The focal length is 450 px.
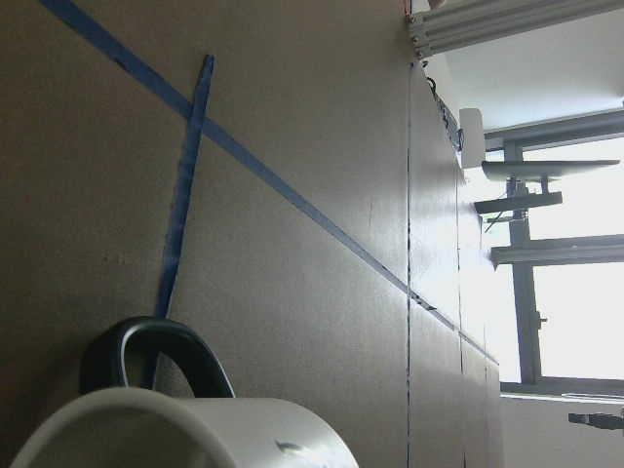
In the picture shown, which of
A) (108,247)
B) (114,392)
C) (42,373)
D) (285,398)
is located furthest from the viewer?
(285,398)

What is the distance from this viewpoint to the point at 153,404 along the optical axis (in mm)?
118

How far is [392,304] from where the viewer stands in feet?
1.631

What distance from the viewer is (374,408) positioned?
420mm

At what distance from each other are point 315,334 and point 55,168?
0.213 meters

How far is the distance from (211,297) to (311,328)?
11.3cm

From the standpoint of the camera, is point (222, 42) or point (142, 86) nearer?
point (142, 86)

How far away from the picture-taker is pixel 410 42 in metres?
0.688

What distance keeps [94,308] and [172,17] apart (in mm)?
141

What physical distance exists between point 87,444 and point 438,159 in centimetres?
77.1

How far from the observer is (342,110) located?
16.21 inches

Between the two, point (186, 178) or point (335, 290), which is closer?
point (186, 178)

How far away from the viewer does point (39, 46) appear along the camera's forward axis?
15.5cm

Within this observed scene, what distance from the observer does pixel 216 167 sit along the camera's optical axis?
0.238 m

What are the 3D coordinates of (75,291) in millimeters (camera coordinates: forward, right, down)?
(160, -84, 19)

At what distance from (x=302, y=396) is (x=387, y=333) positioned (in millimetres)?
193

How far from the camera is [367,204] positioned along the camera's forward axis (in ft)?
1.473

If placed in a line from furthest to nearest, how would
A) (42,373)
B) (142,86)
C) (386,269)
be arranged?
(386,269), (142,86), (42,373)

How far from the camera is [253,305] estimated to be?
25.8 cm

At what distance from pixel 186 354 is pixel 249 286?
7.3 cm

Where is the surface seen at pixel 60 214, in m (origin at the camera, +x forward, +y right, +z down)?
(0.157, -0.087, -0.008)

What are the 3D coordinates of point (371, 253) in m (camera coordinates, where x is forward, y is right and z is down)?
(0.452, 0.059, 0.016)

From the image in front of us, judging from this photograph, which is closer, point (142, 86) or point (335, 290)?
point (142, 86)
